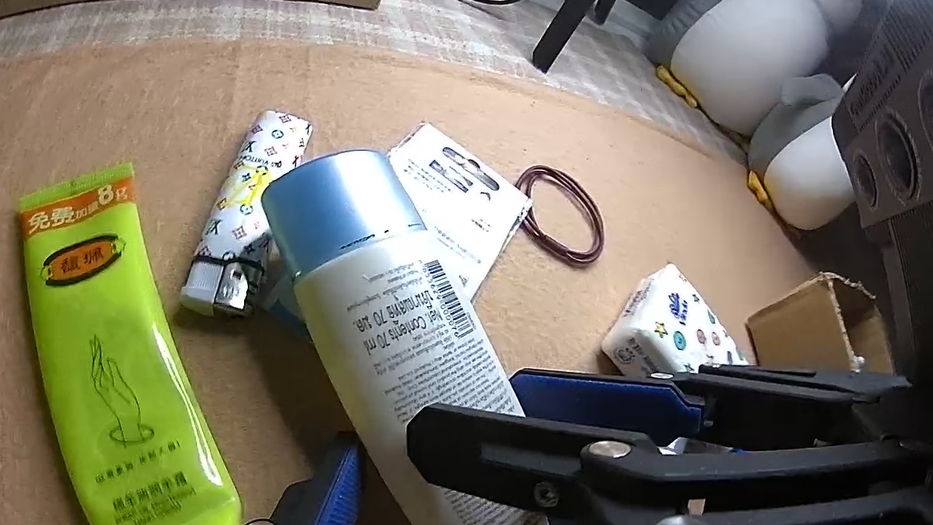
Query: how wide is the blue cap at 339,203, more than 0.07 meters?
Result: No.
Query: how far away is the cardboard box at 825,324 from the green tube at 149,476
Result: 0.306 meters.
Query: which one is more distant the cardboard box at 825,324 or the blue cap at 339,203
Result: The cardboard box.
